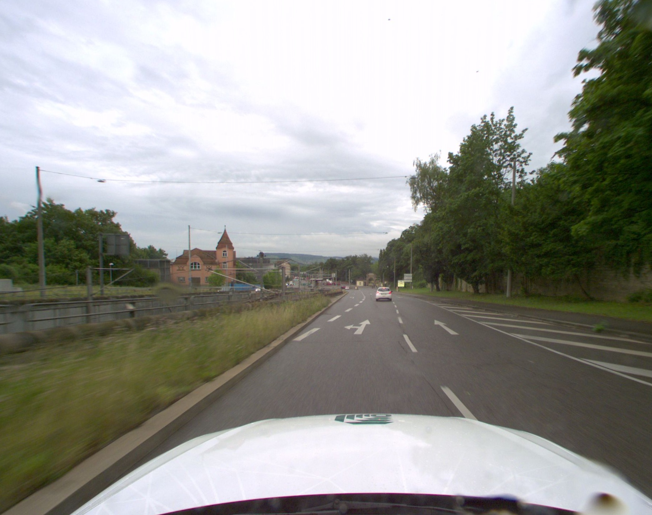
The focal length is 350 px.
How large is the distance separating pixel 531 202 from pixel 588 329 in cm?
1229

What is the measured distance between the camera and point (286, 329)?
1124cm

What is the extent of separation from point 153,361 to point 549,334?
35.0 feet

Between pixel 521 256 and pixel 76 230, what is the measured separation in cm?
6722

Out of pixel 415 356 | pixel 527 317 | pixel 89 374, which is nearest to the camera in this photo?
pixel 89 374

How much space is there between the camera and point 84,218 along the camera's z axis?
6717 cm

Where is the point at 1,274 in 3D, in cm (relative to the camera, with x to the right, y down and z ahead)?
(-3792, 224, 4481)

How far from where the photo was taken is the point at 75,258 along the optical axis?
57894mm

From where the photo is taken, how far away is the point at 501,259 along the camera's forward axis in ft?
92.9

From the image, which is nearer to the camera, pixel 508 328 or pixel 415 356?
pixel 415 356

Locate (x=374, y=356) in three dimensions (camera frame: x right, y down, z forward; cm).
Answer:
(112, 220, 758)

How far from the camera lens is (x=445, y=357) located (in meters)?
7.09

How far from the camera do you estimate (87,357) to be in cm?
569

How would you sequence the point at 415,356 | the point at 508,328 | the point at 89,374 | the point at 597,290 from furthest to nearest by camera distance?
the point at 597,290, the point at 508,328, the point at 415,356, the point at 89,374

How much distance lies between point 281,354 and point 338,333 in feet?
12.2

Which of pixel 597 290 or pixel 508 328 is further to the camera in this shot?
pixel 597 290

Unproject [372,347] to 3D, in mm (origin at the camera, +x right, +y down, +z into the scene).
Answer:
(1239, 2281, 8692)

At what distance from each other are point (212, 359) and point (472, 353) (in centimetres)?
544

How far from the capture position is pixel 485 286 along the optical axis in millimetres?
39253

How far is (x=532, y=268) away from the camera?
2067 cm

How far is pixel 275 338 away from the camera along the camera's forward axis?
9.56 metres

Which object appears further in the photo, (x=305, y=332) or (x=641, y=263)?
(x=641, y=263)

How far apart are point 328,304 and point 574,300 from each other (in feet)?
55.6
